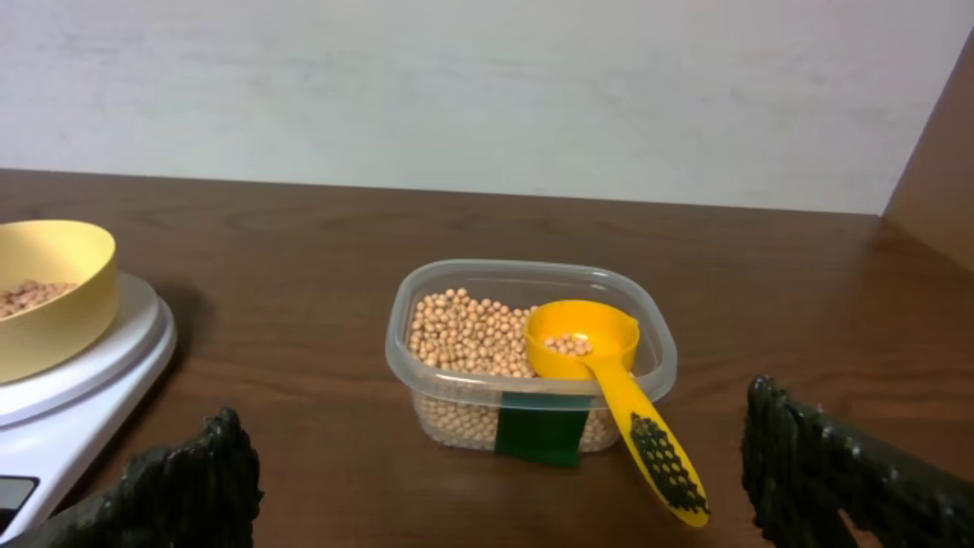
the scoop at [611, 379] separation from fingertips	16 cm
the tub at [442, 399] separation from fingertips	15 cm
